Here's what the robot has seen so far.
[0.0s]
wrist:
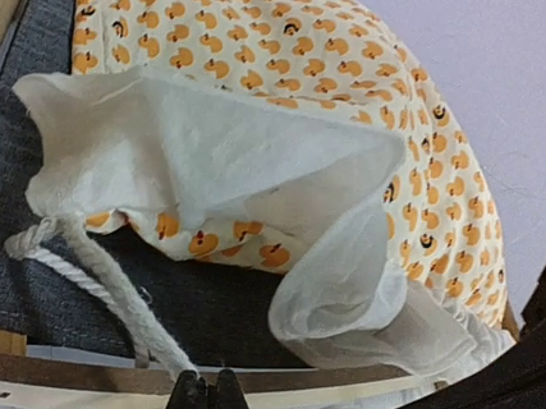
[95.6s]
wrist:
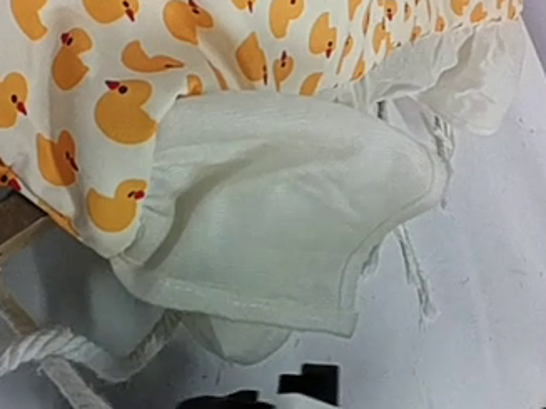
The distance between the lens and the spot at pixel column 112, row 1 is 13.3 cm.
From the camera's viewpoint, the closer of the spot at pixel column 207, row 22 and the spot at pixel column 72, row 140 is the spot at pixel column 72, row 140.
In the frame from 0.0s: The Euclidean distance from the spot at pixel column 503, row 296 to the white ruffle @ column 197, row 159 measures 33.1 cm.
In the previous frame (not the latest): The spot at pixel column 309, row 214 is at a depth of 19.4 cm.
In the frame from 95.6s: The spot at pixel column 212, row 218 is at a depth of 14.2 cm.
